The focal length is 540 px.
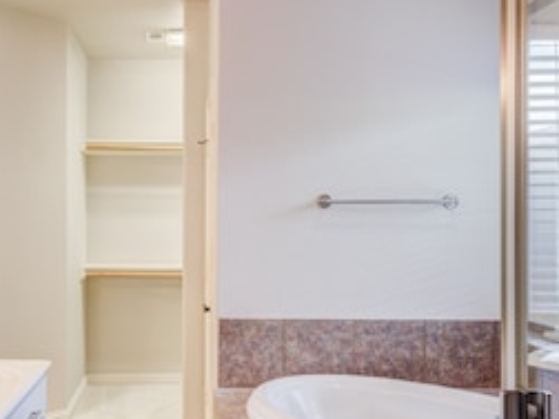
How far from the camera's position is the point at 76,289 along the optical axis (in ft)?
11.4

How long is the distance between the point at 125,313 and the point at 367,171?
234 centimetres

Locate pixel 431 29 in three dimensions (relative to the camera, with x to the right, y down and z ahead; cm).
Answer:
(63, -80, 259)

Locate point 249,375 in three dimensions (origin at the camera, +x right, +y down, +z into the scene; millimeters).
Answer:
(-163, 735, 2389)

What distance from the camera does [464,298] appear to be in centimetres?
261

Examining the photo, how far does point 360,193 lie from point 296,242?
36cm

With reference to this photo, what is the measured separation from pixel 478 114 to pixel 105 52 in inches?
102

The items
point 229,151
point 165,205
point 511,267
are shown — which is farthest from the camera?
point 165,205

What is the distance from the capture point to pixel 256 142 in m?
2.43

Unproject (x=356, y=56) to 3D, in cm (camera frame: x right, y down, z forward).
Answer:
(30, -69, 253)

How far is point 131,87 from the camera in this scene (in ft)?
13.1

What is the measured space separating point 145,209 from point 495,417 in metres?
2.68

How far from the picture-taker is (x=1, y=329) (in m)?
3.02

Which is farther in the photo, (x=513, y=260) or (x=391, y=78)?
(x=391, y=78)

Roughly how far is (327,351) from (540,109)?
1452mm

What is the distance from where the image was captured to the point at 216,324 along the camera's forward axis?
2.41 metres

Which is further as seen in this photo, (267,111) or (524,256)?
(267,111)

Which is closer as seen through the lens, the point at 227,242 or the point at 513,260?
the point at 513,260

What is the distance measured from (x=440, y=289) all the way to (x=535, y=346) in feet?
4.04

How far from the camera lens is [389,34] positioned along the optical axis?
2.56 meters

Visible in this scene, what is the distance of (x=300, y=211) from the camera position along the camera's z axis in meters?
2.48

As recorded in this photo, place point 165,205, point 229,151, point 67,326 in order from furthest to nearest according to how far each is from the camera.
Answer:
point 165,205, point 67,326, point 229,151

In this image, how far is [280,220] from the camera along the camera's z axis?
2.46m
